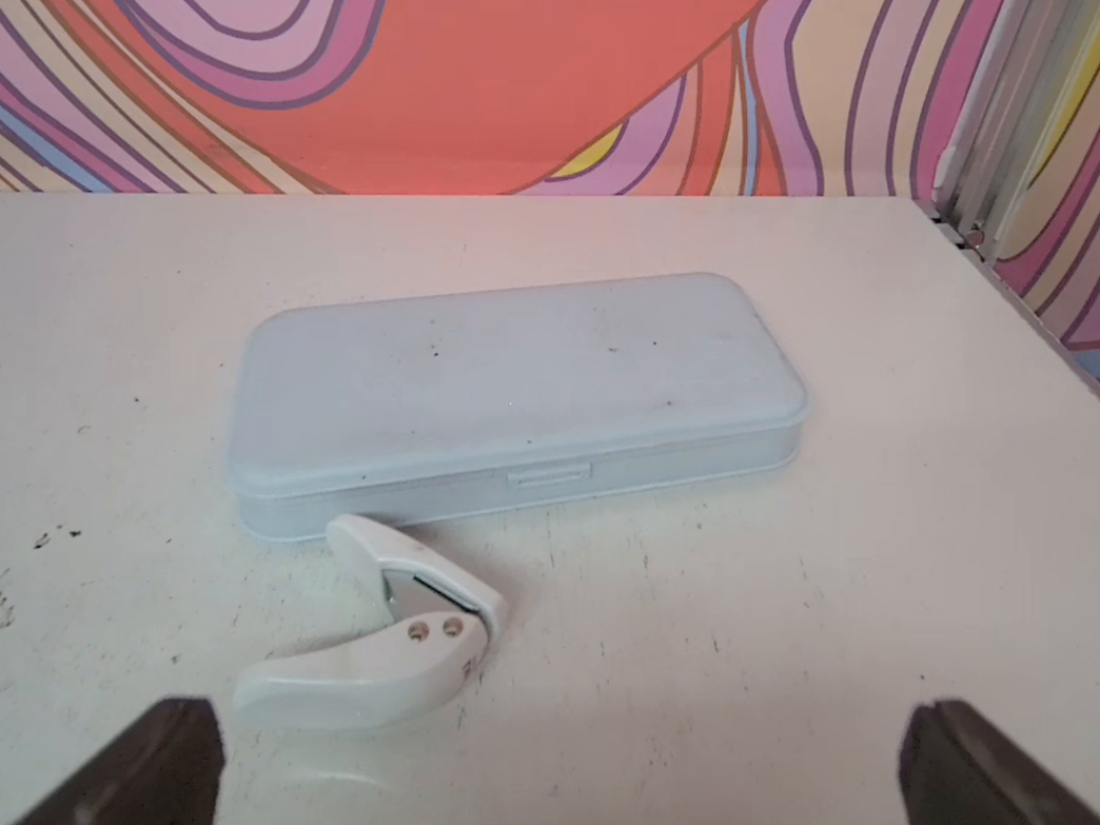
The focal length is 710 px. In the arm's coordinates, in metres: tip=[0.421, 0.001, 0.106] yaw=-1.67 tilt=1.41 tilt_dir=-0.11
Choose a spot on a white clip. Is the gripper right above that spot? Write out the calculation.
White clip: at (373, 680)
Spot straight below the gripper: below the picture
Offset right in the picture ≈ -0.048 m
Offset up in the picture ≈ 0.049 m
Picture right, in the arm's axes = (cos(yaw), sin(yaw)) = (cos(-1.67), sin(-1.67)) = (-0.099, -0.995)
Picture up, in the arm's axes = (-sin(yaw), cos(yaw)) = (0.995, -0.099)
Move = offset right · picture right + offset up · picture up = -0.048 · (-0.099, -0.995) + 0.049 · (0.995, -0.099) = (0.054, 0.043) m
Goal = tip + move = (0.421, 0.001) + (0.054, 0.043) = (0.475, 0.044) m
Length of the move = √(0.054² + 0.043²) = 0.069 m
Lined up (within 0.02 m)? 0.069 ≥ 0.02, so no
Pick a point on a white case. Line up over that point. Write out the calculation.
White case: at (423, 408)
Spot straight below the gripper: below the picture
Offset right in the picture ≈ -0.050 m
Offset up in the picture ≈ 0.134 m
Picture right, in the arm's axes = (cos(yaw), sin(yaw)) = (cos(-1.67), sin(-1.67)) = (-0.099, -0.995)
Picture up, in the arm's axes = (-sin(yaw), cos(yaw)) = (0.995, -0.099)
Move = offset right · picture right + offset up · picture up = -0.050 · (-0.099, -0.995) + 0.134 · (0.995, -0.099) = (0.138, 0.036) m
Goal = tip + move = (0.421, 0.001) + (0.138, 0.036) = (0.559, 0.037) m
Length of the move = √(0.138² + 0.036²) = 0.143 m
Lined up already (within 0.02 m)? 0.143 ≥ 0.02, so no
